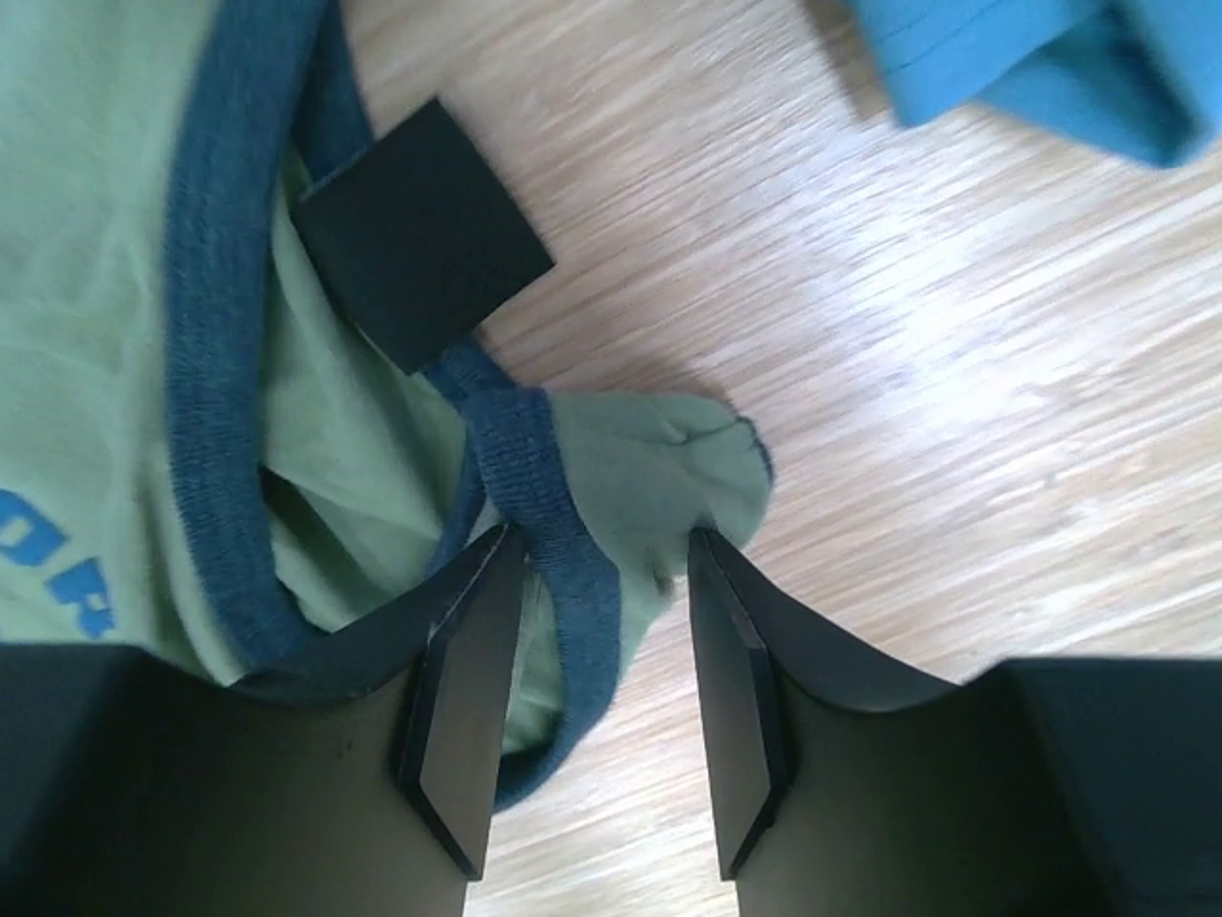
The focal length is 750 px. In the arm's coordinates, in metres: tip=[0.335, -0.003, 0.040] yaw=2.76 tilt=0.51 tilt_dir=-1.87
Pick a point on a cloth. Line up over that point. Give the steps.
Cloth: pixel (1117, 75)
Where the gripper would land: (602, 526)
Offset right in the picture ≈ 0.085 m
Offset up in the picture ≈ 0.086 m
Picture right, in the arm's axes = (cos(yaw), sin(yaw)) = (cos(2.76), sin(2.76)) = (-0.928, 0.372)
Picture up, in the arm's axes = (-sin(yaw), cos(yaw)) = (-0.372, -0.928)
Move = offset right * picture right + offset up * picture up = 0.085 * (-0.928, 0.372) + 0.086 * (-0.372, -0.928) = (-0.111, -0.048) m
Goal = tip + move = (0.335, -0.003) + (-0.111, -0.048) = (0.224, -0.051) m
Length of the move = sqrt((-0.111)^2 + (-0.048)^2) = 0.121 m
Lined up before moving (within 0.02 m)? 0.121 >= 0.02, so no
